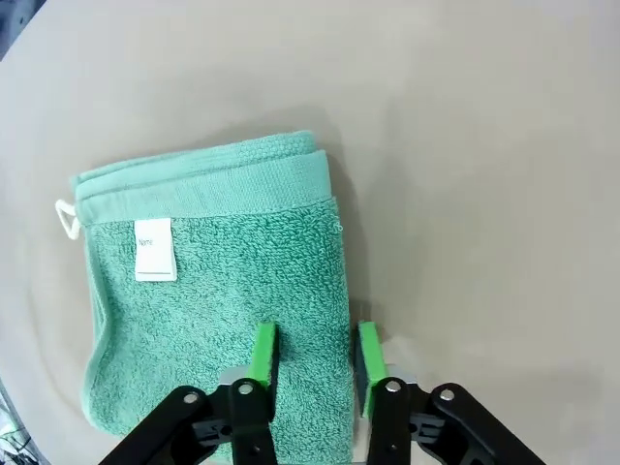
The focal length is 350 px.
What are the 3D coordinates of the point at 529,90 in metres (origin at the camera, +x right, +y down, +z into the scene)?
(0.087, -0.059, 0.113)

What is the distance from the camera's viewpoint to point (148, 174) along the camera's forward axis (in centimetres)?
14.6

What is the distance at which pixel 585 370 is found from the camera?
0.126m

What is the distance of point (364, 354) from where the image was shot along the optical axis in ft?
0.381

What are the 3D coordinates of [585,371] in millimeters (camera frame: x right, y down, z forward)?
(135, 66, 126)

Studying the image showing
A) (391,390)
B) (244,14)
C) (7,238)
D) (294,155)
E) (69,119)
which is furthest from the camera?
(7,238)

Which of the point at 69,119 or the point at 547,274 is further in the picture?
the point at 69,119

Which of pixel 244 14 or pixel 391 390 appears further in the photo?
pixel 244 14

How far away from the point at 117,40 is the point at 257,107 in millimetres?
120

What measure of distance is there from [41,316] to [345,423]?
1.078 ft

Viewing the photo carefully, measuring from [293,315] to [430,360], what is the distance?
7.1 centimetres

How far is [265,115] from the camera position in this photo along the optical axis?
0.504 ft

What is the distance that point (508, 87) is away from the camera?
0.116 metres

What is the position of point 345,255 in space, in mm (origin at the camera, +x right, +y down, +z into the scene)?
(15, 8, 156)

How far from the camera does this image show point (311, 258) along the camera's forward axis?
0.129 metres

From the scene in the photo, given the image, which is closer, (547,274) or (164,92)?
(547,274)

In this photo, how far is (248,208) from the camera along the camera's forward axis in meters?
0.130

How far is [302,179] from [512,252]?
0.091 m

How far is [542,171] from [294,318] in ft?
0.382

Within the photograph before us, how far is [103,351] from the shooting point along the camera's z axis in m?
0.163

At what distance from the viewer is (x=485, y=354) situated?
14.3 centimetres

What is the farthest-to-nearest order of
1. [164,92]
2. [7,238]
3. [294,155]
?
[7,238]
[164,92]
[294,155]

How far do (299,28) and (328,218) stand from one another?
0.291 feet
